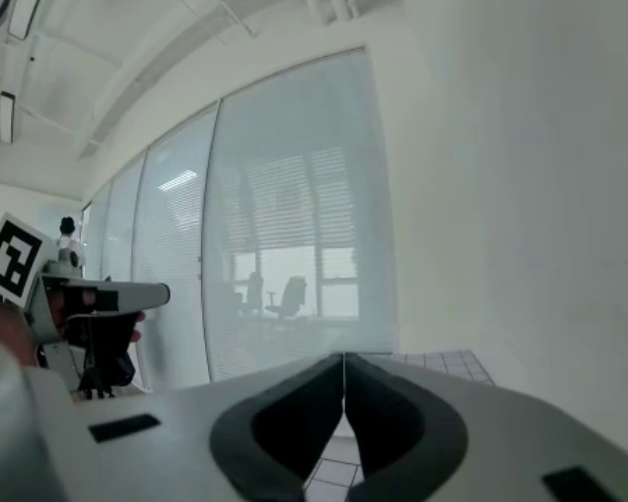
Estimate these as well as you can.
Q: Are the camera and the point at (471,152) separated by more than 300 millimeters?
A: Yes
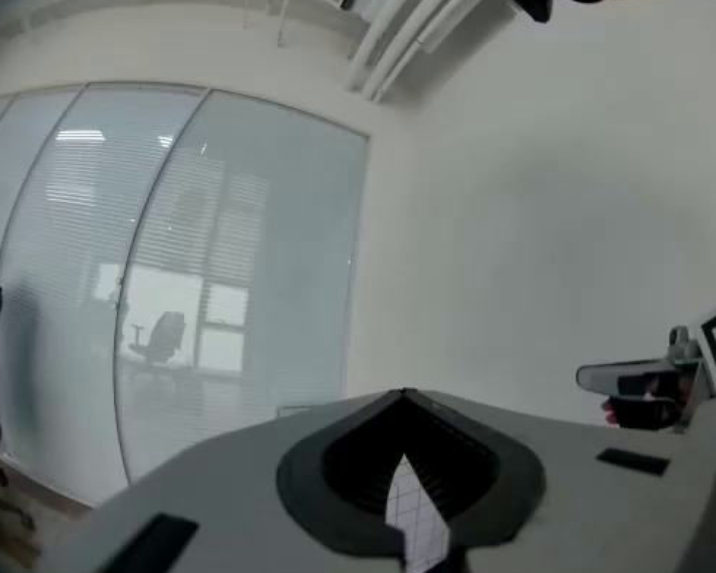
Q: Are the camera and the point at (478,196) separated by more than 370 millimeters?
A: Yes
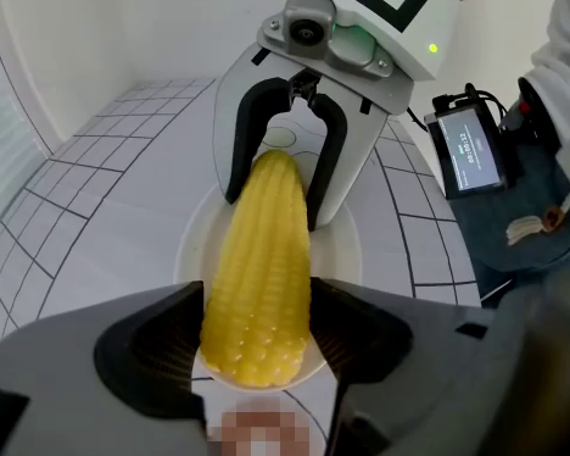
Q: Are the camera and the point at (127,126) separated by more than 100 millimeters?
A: Yes
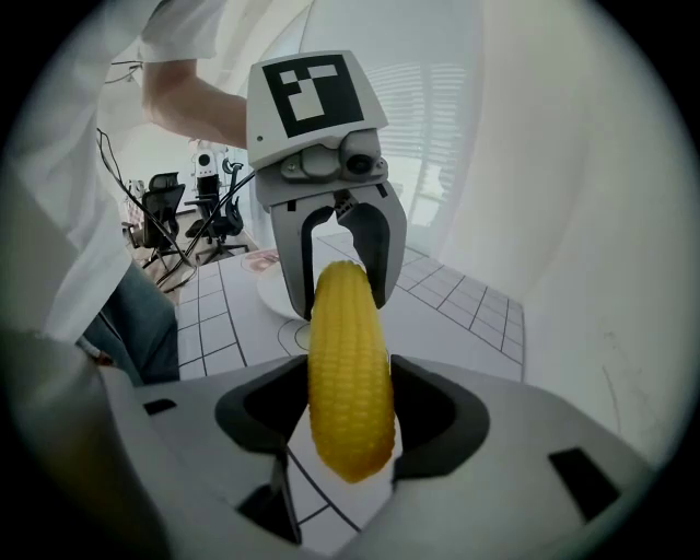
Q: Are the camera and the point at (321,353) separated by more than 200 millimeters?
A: No
